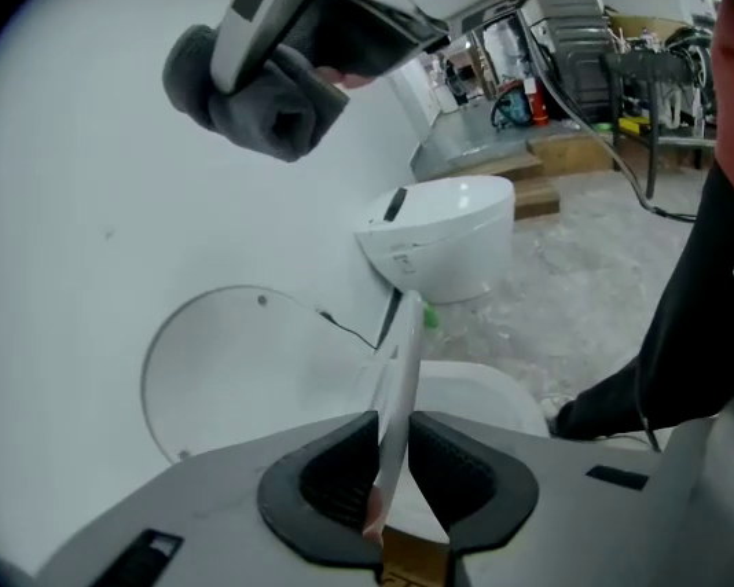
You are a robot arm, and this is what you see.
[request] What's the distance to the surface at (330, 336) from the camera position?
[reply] Approximately 17 in.
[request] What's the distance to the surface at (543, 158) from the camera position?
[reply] Approximately 41 in.
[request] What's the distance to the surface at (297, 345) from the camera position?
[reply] Approximately 15 in.
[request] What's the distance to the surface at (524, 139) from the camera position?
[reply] Approximately 45 in.
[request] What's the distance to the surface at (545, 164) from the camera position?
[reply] Approximately 42 in.
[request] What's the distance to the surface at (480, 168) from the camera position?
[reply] Approximately 52 in.
